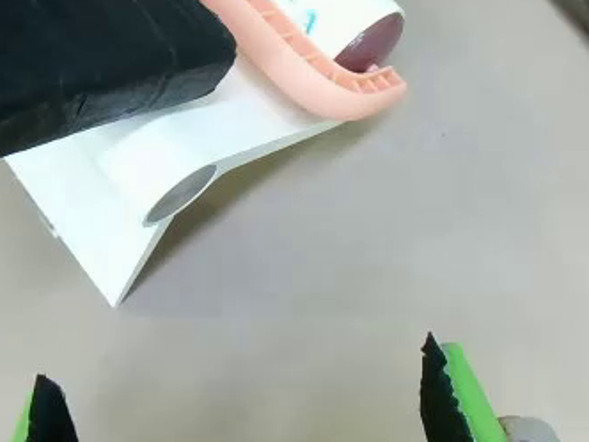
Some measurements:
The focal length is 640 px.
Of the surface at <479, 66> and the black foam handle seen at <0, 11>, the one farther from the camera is the surface at <479, 66>.
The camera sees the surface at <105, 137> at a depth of 6.0 in.
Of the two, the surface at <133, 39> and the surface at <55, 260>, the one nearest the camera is the surface at <133, 39>.
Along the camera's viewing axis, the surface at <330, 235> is 9.4 in out.
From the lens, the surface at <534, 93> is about 9.5 in away.
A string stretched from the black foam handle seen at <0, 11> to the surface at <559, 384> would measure 8.9 in.
